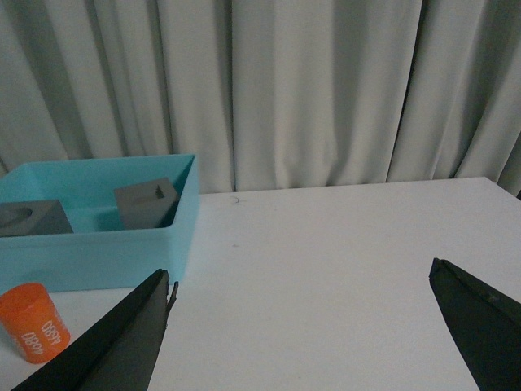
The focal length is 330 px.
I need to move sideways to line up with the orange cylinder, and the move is 0.25 m to the left.
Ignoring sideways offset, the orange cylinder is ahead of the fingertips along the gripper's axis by 0.15 m.
